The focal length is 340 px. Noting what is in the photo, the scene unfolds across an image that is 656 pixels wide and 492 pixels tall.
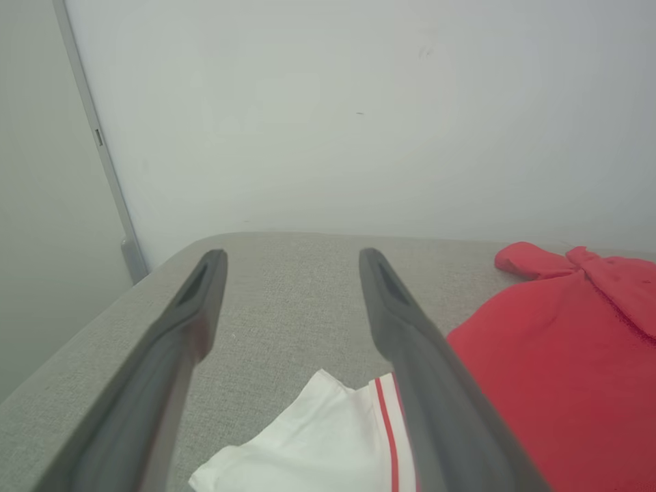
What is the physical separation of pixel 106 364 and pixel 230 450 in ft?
0.569

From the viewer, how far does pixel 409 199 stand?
67.2 centimetres

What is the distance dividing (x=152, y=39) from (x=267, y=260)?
534 millimetres

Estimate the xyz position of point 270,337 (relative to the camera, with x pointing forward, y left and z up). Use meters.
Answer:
(0.321, 0.056, -0.088)

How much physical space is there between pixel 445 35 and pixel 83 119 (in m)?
0.750

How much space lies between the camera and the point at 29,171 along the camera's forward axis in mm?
584

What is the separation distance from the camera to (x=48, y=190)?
62.9 centimetres

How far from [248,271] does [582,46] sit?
0.601 meters

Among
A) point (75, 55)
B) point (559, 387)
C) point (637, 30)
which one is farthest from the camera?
point (75, 55)

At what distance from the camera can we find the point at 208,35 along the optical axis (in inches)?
23.59

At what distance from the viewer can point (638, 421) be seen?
0.226m

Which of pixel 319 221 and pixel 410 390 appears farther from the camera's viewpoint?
pixel 319 221

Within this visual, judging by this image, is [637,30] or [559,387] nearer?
[559,387]

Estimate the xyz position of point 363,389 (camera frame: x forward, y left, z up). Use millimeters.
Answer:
(265, -26, -111)

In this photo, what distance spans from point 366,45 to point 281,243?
0.370m

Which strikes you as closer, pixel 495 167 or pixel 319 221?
pixel 495 167

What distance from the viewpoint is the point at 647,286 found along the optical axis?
30.5 centimetres

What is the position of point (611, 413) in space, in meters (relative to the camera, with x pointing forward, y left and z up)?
(0.233, -0.193, -0.114)

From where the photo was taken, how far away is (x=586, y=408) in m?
0.239

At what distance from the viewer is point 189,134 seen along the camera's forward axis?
27.68 inches

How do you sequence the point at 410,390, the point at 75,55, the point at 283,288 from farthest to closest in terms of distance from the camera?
the point at 75,55 > the point at 283,288 > the point at 410,390

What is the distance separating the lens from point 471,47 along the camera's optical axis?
53.4 cm

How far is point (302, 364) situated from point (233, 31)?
0.604m
